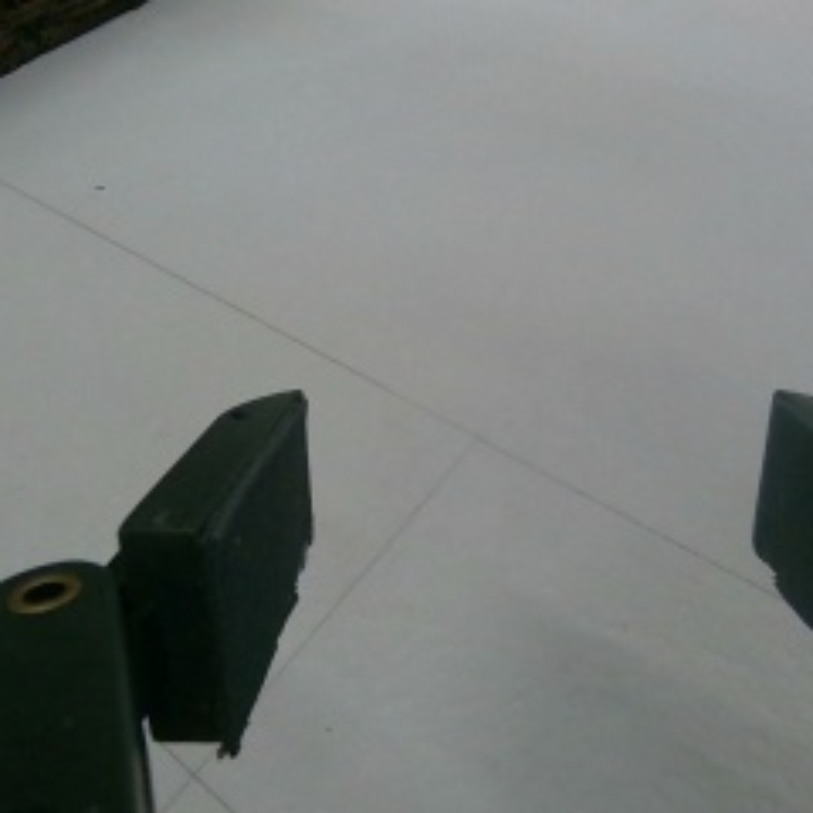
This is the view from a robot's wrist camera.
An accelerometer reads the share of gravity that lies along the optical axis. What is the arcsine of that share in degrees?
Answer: 51°
